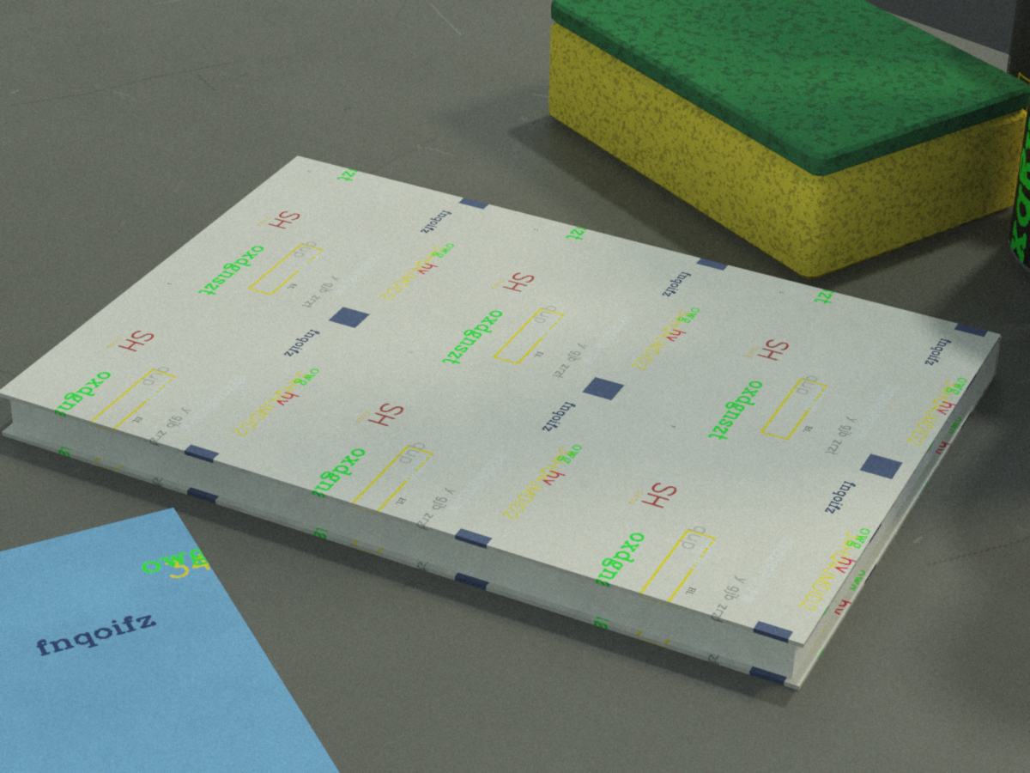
The book located at (524,409) has a depth from the camera of 51.8 cm.
In the depth comparison of the spot at (762,233) and the spot at (859,552), the closer one is the spot at (859,552).
From the lens, the spot at (271,516) is about 50.0 cm away.
The distance between the camera and the spot at (853,404) comes out to 52.1 cm.
